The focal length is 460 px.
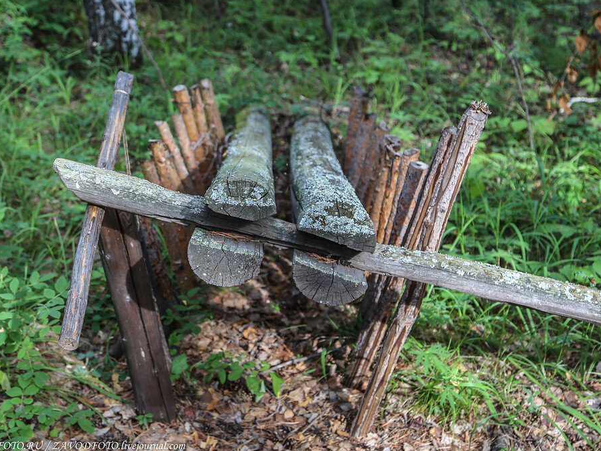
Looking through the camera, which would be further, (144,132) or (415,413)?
(144,132)

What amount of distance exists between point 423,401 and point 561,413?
719 mm

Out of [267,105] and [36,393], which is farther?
[267,105]

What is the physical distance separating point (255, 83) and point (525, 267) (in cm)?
353

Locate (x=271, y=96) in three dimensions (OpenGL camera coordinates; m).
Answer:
(-0.31, 1.36, -4.83)

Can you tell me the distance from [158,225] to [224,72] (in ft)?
8.18

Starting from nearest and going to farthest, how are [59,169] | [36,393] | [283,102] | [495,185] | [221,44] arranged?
[59,169] < [36,393] < [495,185] < [283,102] < [221,44]

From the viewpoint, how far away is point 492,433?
8.45ft

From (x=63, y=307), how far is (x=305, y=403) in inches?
61.0

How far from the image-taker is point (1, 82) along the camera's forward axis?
483cm

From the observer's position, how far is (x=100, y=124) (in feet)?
15.0

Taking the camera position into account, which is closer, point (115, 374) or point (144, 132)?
point (115, 374)

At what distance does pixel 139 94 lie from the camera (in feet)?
15.9

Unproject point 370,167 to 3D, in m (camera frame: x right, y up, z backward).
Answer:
(0.47, 0.39, -3.09)

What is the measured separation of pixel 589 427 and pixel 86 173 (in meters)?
2.97

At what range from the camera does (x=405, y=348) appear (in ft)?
9.28

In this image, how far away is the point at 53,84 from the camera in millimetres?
5202

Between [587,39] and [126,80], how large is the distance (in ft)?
11.7

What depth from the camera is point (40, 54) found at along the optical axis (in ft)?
17.4

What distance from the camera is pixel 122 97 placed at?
2692 millimetres

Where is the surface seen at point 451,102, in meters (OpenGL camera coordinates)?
(1.69, 1.38, -5.13)

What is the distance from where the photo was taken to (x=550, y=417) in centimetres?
266

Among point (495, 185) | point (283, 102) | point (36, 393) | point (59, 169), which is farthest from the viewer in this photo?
point (283, 102)
